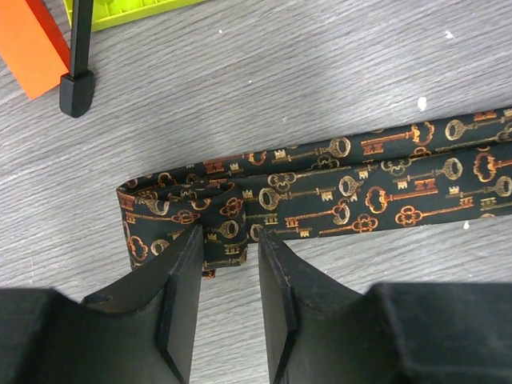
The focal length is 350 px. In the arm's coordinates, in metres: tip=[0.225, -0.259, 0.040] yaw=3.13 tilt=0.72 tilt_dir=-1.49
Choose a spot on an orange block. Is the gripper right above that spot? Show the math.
Orange block: at (16, 22)
Spot straight below the gripper: (227, 235)
Gap right in the image ≈ -0.091 m
Gap up in the image ≈ 0.091 m
Image right, in the arm's axes = (cos(yaw), sin(yaw)) = (cos(3.13), sin(3.13)) = (-1.000, 0.012)
Image up, in the arm's axes = (-sin(yaw), cos(yaw)) = (-0.012, -1.000)
Move = gap right × image right + gap up × image up = -0.091 × (-1.000, 0.012) + 0.091 × (-0.012, -1.000) = (0.090, -0.092) m
Goal = tip + move = (0.225, -0.259) + (0.090, -0.092) = (0.315, -0.351) m
Distance to move = √(0.090² + (-0.092)²) = 0.129 m
Lined up (within 0.02 m)? 0.129 ≥ 0.02, so no
